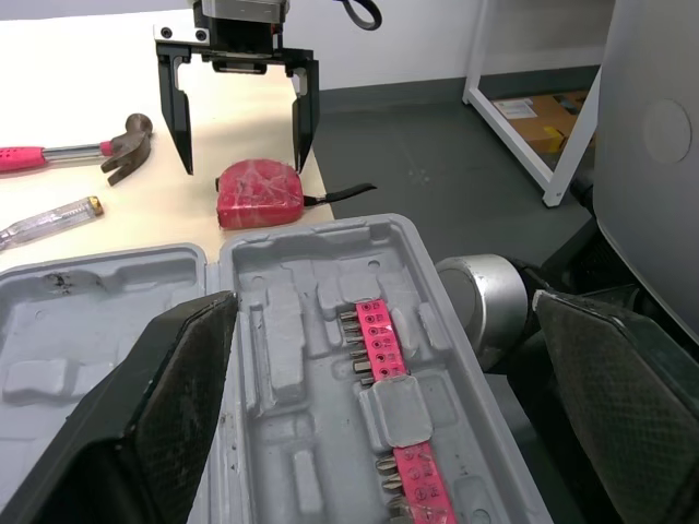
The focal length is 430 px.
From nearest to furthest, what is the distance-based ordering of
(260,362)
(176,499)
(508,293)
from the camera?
(176,499) → (260,362) → (508,293)

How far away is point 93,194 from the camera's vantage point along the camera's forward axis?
31.9cm

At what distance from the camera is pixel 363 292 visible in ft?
0.781

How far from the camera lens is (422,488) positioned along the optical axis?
175 mm

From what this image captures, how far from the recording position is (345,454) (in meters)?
0.194

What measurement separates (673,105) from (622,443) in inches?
4.69

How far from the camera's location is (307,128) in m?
0.302

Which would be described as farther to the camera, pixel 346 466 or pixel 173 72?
pixel 173 72

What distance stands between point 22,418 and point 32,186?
20.3 centimetres

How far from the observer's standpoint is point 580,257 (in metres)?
0.507

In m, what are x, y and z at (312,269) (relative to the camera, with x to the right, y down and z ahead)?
(-0.023, 0.003, 0.260)

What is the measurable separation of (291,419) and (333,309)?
0.061m

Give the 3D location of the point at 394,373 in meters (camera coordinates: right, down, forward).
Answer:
(0.021, 0.053, 0.209)

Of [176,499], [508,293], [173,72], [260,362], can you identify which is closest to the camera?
[176,499]

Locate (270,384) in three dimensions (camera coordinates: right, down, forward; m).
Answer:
(-0.039, 0.057, 0.206)

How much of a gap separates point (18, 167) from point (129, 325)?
0.645ft

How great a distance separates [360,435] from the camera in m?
0.199

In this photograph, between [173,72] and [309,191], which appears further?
[309,191]

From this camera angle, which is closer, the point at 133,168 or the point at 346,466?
the point at 346,466

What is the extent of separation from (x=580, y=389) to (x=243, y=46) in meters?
0.261

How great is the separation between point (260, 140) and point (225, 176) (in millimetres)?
76

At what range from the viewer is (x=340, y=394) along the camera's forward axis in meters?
0.210

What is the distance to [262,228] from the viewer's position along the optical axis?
0.297 meters
